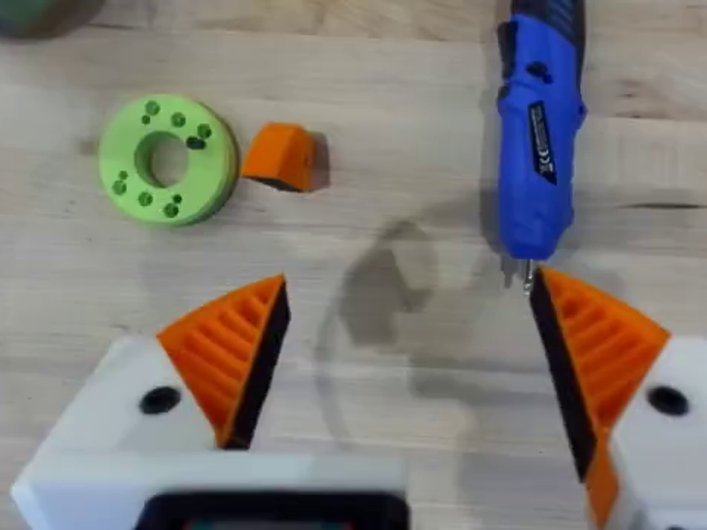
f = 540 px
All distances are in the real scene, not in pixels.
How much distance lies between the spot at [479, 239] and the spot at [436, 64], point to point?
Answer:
~4.9 inches.
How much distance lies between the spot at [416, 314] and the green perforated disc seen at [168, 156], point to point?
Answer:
~8.0 inches.
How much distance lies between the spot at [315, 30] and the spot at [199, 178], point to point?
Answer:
~5.1 inches.
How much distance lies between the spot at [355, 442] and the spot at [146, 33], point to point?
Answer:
~12.7 inches.
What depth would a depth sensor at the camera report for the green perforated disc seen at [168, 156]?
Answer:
~15.2 inches.
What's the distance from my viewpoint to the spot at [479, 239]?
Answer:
~14.4 inches.
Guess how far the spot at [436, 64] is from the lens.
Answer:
~14.3 inches.
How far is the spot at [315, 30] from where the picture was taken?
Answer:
~14.7 inches.
